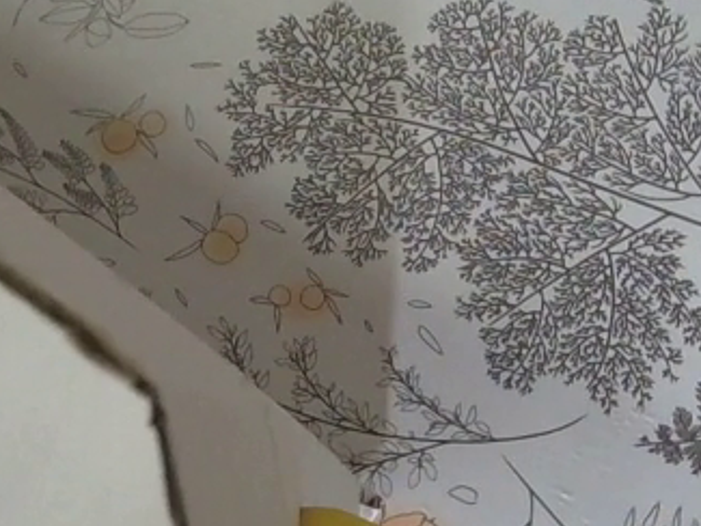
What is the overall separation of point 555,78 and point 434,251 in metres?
0.057

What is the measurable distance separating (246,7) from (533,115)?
0.296 feet

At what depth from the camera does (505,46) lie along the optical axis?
0.769 feet

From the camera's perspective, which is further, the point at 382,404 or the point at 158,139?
the point at 158,139

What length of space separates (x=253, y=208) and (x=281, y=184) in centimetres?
1.0

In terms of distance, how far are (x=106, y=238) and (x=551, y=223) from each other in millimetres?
124

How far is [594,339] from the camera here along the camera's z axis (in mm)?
216

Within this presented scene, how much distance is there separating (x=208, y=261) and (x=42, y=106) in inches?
2.98

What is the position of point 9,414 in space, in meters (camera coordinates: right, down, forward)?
(-0.095, 0.042, 0.229)

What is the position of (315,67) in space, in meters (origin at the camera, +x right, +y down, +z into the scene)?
(-0.010, -0.056, 0.242)

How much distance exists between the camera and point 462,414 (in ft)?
0.713

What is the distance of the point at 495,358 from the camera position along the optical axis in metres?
0.219

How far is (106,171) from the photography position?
0.805 feet

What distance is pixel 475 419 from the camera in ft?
0.711

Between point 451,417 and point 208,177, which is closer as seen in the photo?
point 451,417

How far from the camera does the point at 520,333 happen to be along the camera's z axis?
21.9cm

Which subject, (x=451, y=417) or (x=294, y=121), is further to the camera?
(x=294, y=121)

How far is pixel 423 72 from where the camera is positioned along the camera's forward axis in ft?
0.775

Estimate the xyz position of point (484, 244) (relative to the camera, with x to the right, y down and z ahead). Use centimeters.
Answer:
(3.5, -0.5, 22.5)

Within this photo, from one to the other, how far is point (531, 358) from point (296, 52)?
0.355 ft

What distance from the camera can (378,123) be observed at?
236mm
